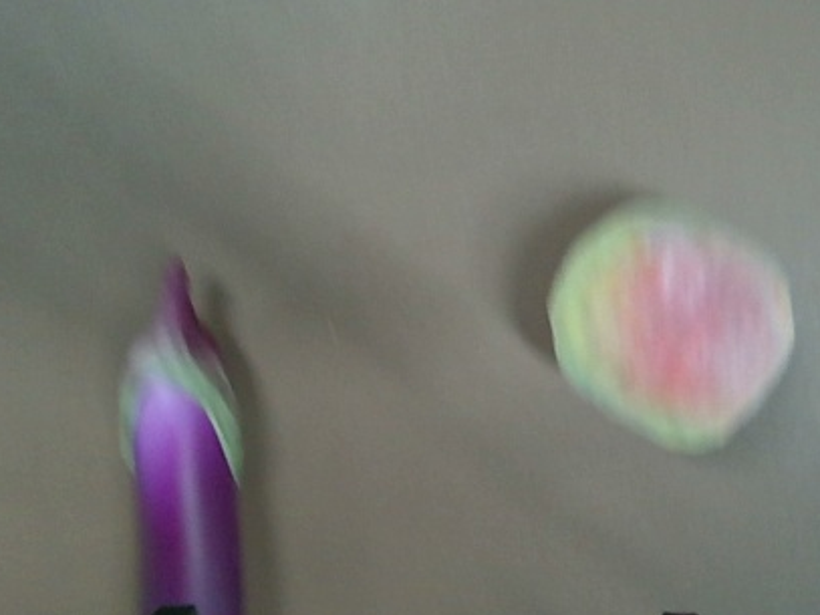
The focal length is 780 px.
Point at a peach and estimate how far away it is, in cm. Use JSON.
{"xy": [671, 325], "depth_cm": 22.7}
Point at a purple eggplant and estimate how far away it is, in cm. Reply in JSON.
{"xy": [192, 555], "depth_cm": 27.3}
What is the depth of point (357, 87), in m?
0.27
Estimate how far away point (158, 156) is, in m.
0.28
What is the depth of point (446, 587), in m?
0.31
